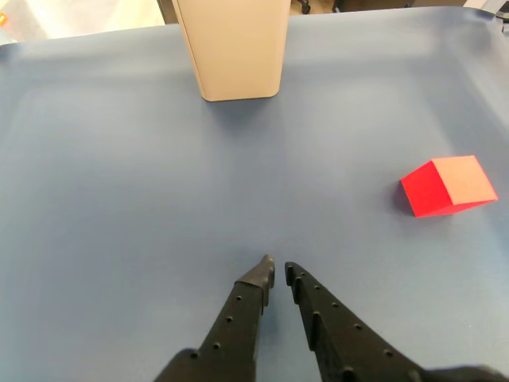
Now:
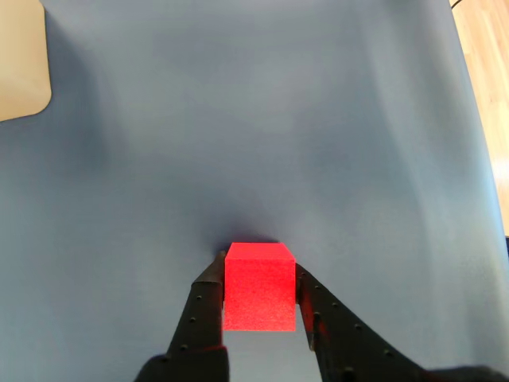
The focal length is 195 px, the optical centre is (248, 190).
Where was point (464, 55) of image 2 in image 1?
out of view
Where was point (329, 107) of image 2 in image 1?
[466, 92]
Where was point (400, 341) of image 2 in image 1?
out of view
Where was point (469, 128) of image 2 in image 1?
out of view
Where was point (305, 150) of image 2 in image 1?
[452, 119]
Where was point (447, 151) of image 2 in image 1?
out of view
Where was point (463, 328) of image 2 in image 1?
out of view
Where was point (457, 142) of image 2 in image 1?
out of view
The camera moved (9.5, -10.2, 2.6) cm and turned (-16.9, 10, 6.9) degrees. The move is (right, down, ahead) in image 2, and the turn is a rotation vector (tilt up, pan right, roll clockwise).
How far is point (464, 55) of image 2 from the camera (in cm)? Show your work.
Same point in image 1: out of view, so can't triangulate
Estimated depth ≈ 14.9 cm
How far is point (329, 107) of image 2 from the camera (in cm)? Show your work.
Same point in image 1: (466, 92)
Lens distortion: too large to triangulate
Estimated depth ≈ 14.2 cm
